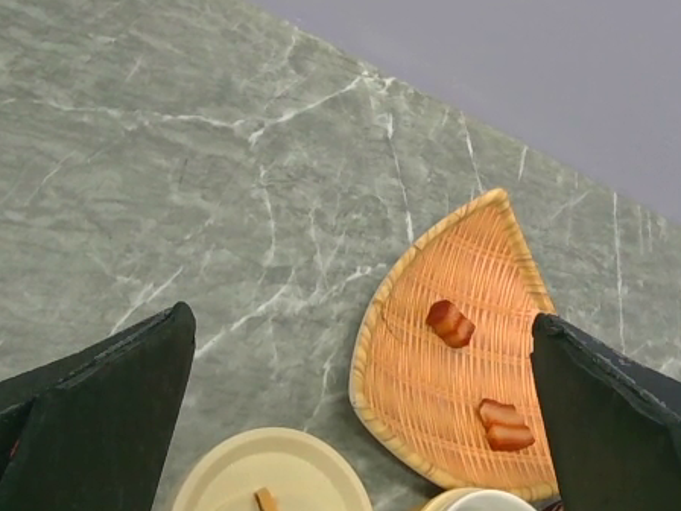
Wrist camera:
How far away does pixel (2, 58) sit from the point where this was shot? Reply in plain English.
In this image, the depth of pixel (2, 58) is roughly 38.3 cm.
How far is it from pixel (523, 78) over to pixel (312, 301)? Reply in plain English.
Pixel (312, 301) lies at a distance from pixel (523, 78) of about 34.9 cm.
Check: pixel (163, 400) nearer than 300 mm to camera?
yes
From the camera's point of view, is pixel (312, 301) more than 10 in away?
yes
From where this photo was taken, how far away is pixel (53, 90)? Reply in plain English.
The camera is separated from pixel (53, 90) by 39.0 cm.
